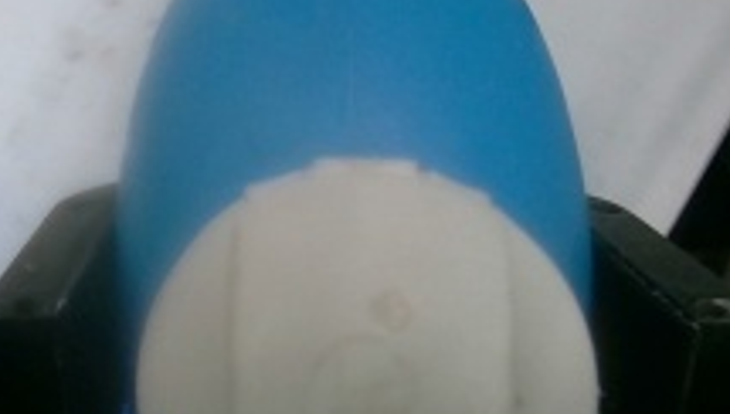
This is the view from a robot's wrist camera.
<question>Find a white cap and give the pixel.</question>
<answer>(x=365, y=385)</answer>
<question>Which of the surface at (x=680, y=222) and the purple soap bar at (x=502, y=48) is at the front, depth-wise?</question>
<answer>Not in this picture</answer>
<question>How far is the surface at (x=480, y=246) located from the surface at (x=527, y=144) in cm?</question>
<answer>2cm</answer>
